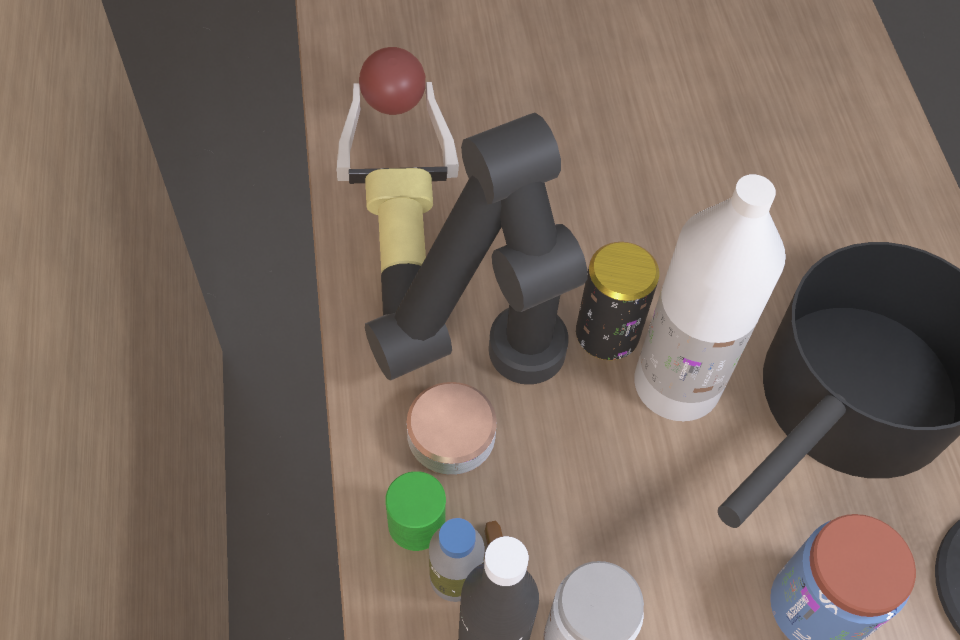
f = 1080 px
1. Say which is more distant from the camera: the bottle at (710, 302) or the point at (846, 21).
Probably the point at (846, 21).
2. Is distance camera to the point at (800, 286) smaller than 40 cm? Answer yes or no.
no
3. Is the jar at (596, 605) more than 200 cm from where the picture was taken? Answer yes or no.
no
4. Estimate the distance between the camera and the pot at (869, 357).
About 110.7 cm.
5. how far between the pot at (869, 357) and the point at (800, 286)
The distance is about 15.1 cm.
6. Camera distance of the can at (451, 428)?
About 101.5 cm.
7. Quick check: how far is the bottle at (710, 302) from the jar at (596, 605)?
Close to 25.9 cm.
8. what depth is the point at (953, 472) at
It's 104.8 cm away.
